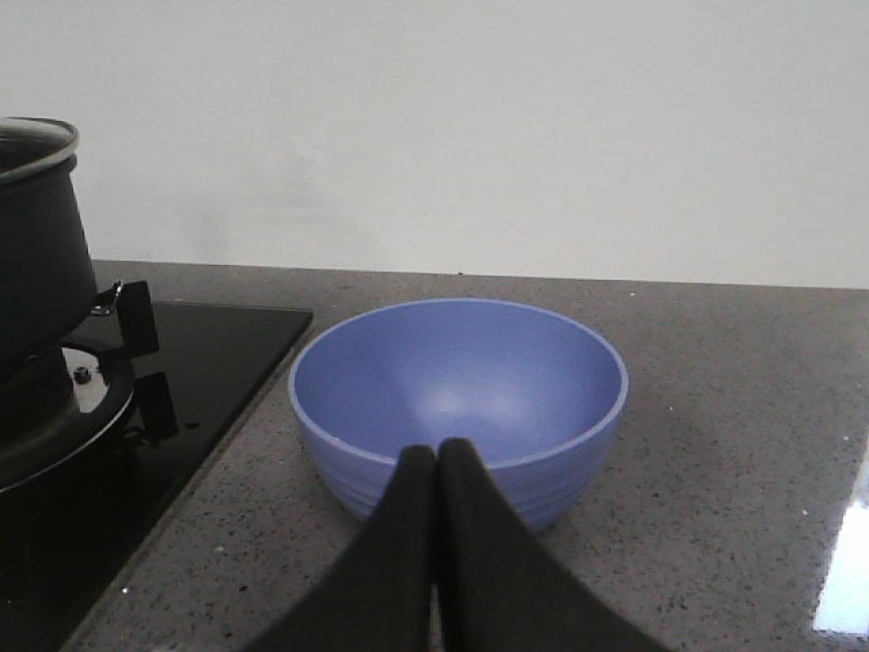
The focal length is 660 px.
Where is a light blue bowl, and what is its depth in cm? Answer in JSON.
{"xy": [518, 379], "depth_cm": 35.0}
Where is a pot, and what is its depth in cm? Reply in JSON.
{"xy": [46, 270], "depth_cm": 33.0}
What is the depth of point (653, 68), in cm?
51.3
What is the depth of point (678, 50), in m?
0.506
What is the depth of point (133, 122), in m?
0.572
